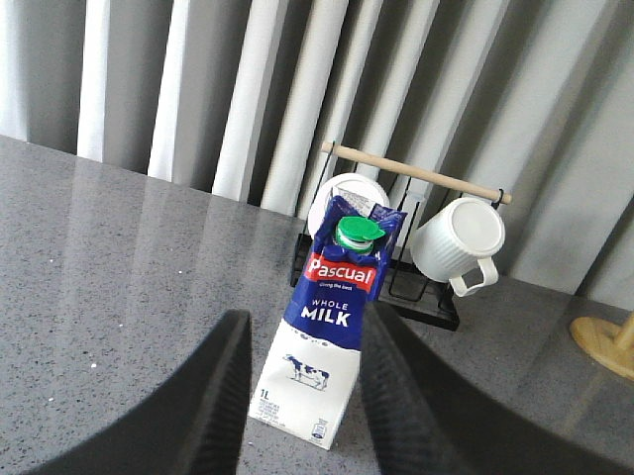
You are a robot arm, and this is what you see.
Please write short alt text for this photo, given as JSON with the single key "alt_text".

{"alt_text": "A carton of Pascual whole milk on a speckled grey surface, in front of a black rack holding white mugs"}

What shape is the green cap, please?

Round

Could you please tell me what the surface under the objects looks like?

Grey, speckled countertop

Which of the two, pixel (43, 284) or the milk at (337, 287), is further from the camera? Tell me briefly.

Pixel (43, 284) is deeper.

I want to know how far pixel (302, 39) is from the camera. Answer in mm. No need to be exact. Tell me briefly.

723 millimetres, roughly.

